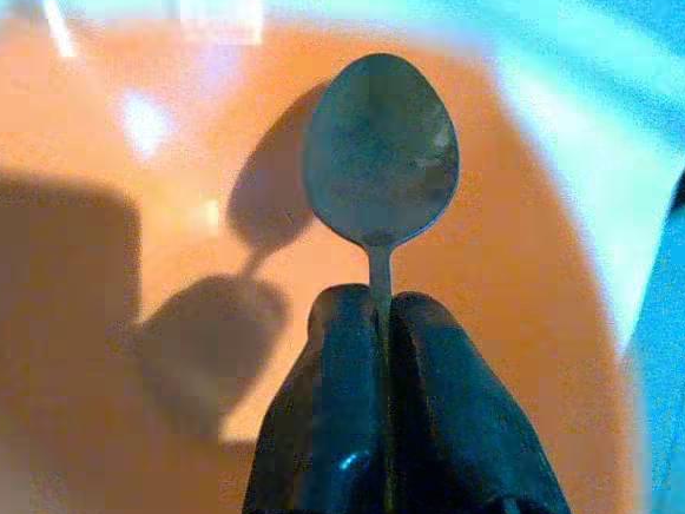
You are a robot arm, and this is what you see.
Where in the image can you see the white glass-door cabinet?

Not in the image.

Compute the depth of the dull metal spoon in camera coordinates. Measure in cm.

About 12.2 centimeters.

